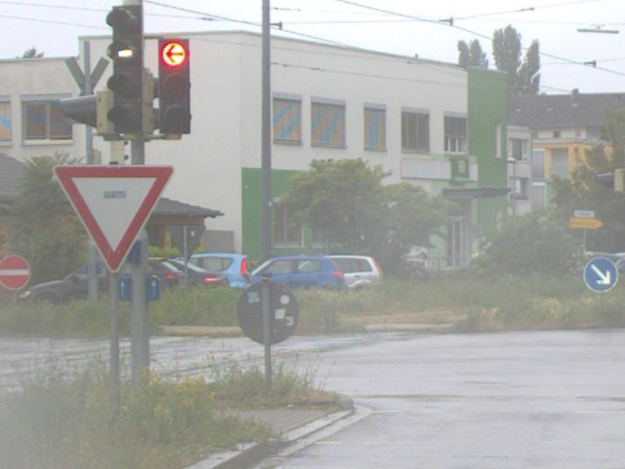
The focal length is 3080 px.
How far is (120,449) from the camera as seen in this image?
56.8 feet

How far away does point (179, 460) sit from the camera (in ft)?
65.4

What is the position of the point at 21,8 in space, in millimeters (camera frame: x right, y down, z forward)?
(-1991, -1535, 21129)

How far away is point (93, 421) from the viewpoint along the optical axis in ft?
62.9

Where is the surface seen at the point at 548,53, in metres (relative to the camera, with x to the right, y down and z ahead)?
(1.61, -1.23, 21.06)

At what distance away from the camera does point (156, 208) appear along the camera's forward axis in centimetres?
2124

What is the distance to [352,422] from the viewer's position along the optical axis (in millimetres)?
26170

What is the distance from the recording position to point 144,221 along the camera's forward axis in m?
21.3

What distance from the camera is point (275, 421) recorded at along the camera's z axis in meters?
23.5

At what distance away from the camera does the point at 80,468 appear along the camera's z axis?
663 inches

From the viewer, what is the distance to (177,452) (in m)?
20.7
